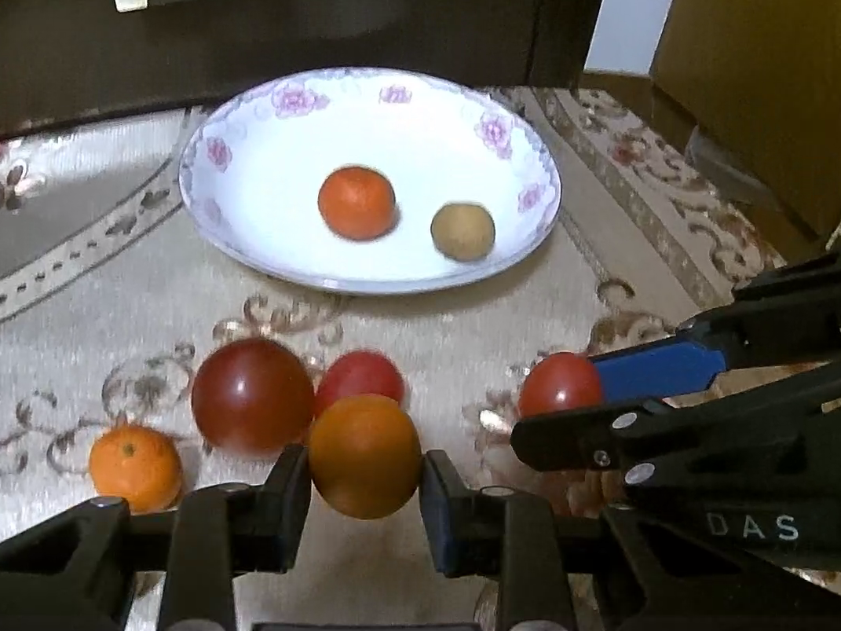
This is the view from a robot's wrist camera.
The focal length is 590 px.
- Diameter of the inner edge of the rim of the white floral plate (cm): 17.4
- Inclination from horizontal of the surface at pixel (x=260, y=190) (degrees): 12
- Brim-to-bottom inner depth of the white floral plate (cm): 2.8
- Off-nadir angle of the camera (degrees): 41
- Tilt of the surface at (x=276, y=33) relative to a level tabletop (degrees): 89
